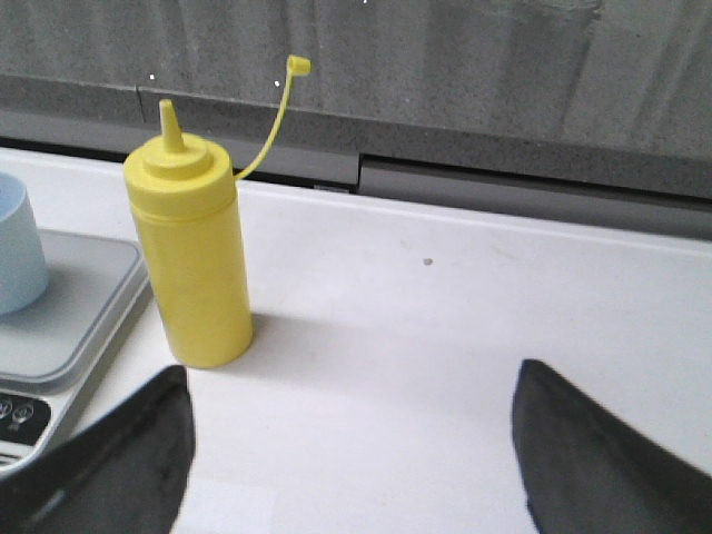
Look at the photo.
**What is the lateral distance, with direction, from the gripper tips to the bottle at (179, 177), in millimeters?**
100 millimeters left

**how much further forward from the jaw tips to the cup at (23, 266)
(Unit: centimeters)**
24.8 centimeters

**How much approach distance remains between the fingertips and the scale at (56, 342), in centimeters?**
23.2 centimeters

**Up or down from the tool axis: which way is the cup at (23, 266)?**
down

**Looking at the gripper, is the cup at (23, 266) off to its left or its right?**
left

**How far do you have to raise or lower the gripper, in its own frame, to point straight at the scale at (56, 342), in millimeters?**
117 millimeters down

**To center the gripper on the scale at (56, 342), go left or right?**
left

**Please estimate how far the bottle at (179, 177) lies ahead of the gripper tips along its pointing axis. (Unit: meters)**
0.200 meters

